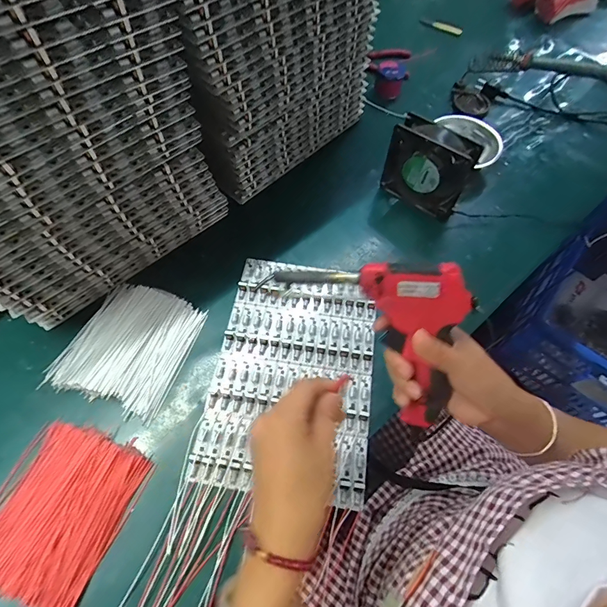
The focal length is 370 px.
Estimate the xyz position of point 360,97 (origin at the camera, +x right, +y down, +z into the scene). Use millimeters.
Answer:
(103, -369, 664)

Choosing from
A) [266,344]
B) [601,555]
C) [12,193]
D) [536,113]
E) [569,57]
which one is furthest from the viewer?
[569,57]

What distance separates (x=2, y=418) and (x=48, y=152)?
0.31m

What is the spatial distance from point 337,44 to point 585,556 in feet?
2.02

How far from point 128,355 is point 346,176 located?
47.8 cm

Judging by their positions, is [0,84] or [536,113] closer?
[0,84]

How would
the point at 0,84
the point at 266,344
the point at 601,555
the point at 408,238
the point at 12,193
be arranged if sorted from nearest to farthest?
the point at 601,555 < the point at 0,84 < the point at 12,193 < the point at 266,344 < the point at 408,238

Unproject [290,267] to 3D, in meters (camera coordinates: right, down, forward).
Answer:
(-0.019, -0.052, 0.541)

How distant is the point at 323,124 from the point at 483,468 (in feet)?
1.89

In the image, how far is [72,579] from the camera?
0.35 m

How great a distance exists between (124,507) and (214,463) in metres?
0.10

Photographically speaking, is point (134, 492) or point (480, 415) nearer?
point (480, 415)

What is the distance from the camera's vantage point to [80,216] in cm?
42.0

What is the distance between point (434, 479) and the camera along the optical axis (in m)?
0.49

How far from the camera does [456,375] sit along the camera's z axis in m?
0.32

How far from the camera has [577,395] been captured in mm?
928

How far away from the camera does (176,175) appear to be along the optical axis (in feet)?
1.52

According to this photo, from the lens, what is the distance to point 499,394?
0.32 metres

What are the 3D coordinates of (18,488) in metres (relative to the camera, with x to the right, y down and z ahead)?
(-0.302, 0.196, 0.393)

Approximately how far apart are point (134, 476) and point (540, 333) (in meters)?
0.87

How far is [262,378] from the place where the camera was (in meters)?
0.46

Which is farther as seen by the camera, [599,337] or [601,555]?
[599,337]

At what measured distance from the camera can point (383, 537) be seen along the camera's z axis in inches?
17.32
